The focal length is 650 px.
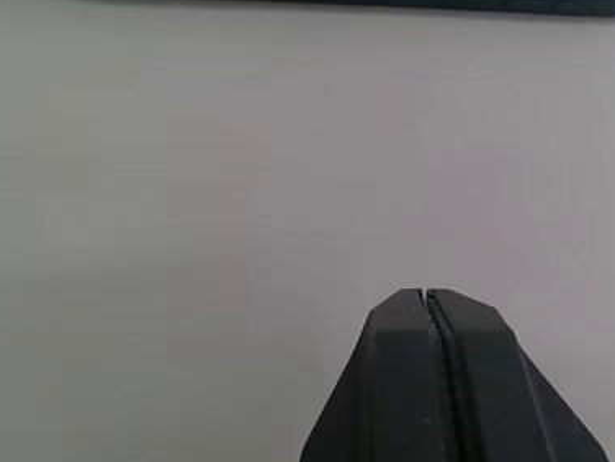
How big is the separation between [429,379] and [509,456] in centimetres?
1.2

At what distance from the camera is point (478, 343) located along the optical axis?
2.78 inches

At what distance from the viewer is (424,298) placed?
0.089 meters

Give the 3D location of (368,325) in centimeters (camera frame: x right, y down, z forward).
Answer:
(0.8, 1.2, 7.9)

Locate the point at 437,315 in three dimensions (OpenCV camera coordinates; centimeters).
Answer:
(1.7, 1.1, 8.1)

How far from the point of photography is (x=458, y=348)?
70 millimetres

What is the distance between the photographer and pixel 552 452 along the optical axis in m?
0.060

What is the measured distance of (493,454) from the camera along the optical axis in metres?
0.058

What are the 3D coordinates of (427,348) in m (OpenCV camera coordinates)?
(0.014, 0.013, 0.071)

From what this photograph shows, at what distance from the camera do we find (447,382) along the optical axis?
6.8 centimetres

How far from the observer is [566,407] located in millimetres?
67

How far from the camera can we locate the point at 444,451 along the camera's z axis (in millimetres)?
59

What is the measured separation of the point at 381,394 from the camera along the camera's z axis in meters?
0.065
